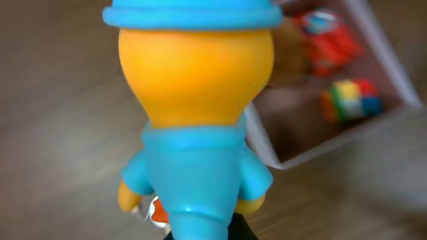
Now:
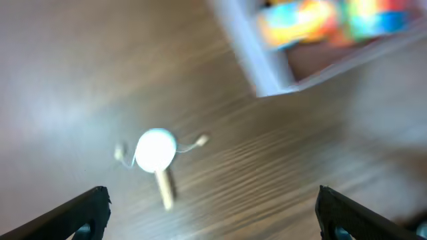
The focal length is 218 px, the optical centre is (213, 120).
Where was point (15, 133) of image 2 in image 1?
[55, 193]
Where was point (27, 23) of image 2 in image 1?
[76, 107]
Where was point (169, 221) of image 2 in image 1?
out of view
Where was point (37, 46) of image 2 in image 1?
[80, 124]
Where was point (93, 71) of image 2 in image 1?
[120, 143]
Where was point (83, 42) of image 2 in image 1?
[114, 120]
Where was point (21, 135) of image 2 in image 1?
[60, 195]
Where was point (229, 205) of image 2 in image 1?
out of view
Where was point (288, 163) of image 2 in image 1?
[288, 225]
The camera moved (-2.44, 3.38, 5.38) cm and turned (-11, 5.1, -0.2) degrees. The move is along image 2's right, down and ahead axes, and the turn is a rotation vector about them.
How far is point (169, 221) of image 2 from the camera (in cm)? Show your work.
Match in image 1: out of view, so can't triangulate
Depth ≈ 30.0 cm
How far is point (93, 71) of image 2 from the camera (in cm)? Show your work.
Match in image 1: (120, 143)
Lens distortion: small
Corrected for the turn = (120, 143) rotated by (11, -5.1, 0.2) degrees = (96, 101)
Parallax in y = 101 - 71 = 30 px
Pixels from centre = 101 - 120 = -19 px
Depth = (focal length * move down - pixels from centre * move ahead) / parallax = (218 * 3.38 - (-19) * 5.38) / 30 = (736.84 - (-102.22)) / 30 = 839.06 / 30 = 28.0 cm
